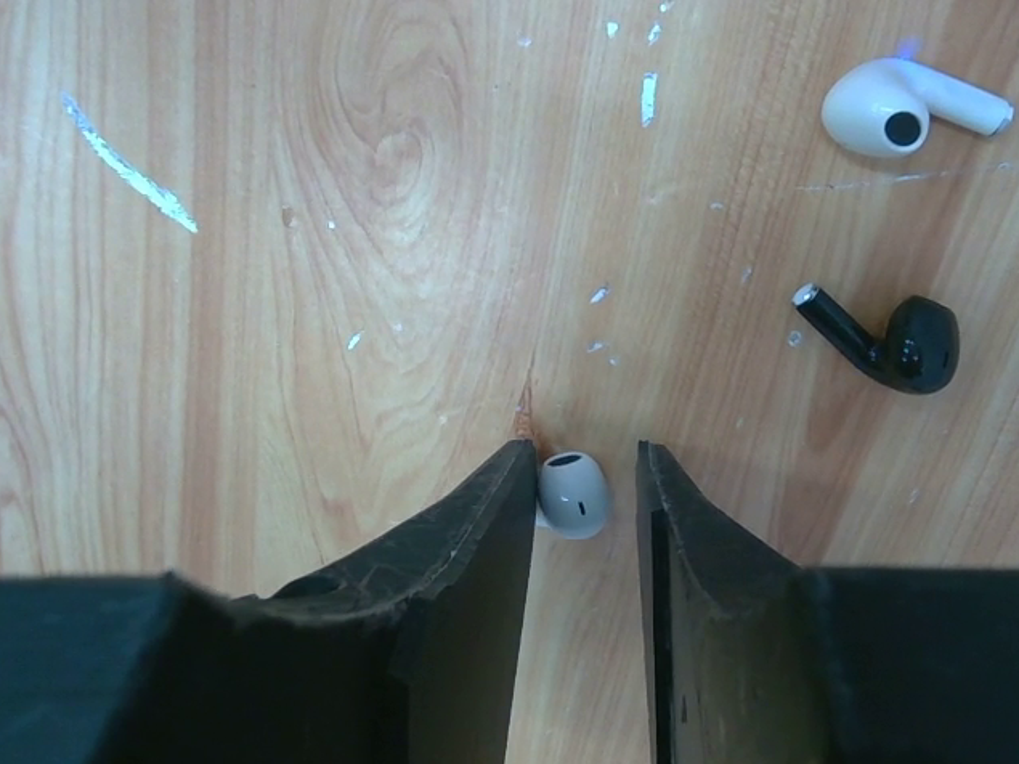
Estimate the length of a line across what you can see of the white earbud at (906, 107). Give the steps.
Real size ≈ 3.2 cm
Edges: (822, 107), (1011, 107)
Size in the image = 1011 - 822 = 189 px
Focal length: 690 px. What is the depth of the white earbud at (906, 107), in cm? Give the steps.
Distance from the camera = focal length * real size / size in the image = 690 * 3.2 / 189 = 11.7 cm
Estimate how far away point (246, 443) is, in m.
0.161
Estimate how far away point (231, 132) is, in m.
0.136
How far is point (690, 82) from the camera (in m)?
0.124
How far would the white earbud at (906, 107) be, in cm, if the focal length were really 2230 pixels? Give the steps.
Distance from the camera = focal length * real size / size in the image = 2230 * 3.2 / 189 = 37.8 cm
